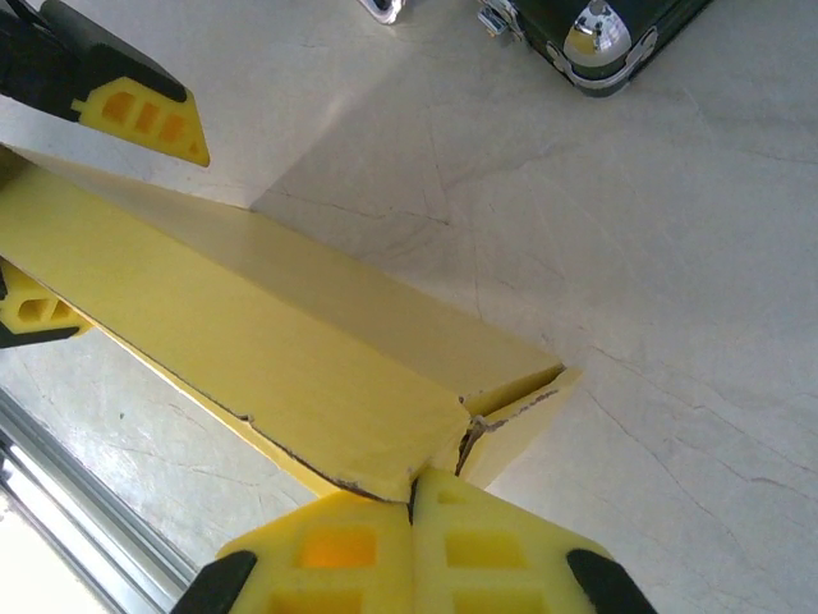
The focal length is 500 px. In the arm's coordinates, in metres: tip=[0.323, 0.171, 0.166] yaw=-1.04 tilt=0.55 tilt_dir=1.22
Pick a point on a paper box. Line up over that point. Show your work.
Paper box: at (256, 347)
Spot straight below the gripper: (528, 369)
Gap right in the picture ≈ -0.037 m
Gap up in the picture ≈ 0.026 m
Picture right, in the arm's axes = (cos(yaw), sin(yaw)) = (cos(-1.04), sin(-1.04)) = (0.506, -0.862)
Picture up, in the arm's axes = (-sin(yaw), cos(yaw)) = (0.862, 0.506)
Move = gap right × picture right + gap up × picture up = -0.037 × (0.506, -0.862) + 0.026 × (0.862, 0.506) = (0.004, 0.045) m
Goal = tip + move = (0.323, 0.171) + (0.004, 0.045) = (0.327, 0.216) m
Distance to move = √(0.004² + 0.045²) = 0.045 m
Lined up before the move (within 0.02 m)? 0.045 ≥ 0.02, so no
